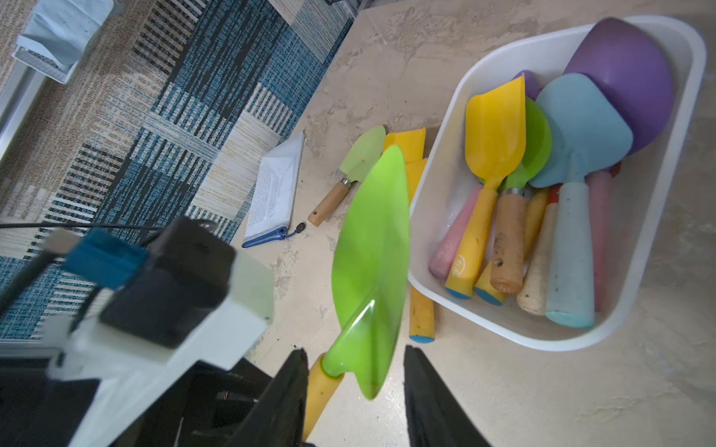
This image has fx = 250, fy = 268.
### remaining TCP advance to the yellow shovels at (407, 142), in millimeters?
roughly 302 mm

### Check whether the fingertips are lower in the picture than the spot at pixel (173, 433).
no

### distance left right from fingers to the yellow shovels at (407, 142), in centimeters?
right 7.3 cm

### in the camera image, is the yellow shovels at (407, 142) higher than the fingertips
yes

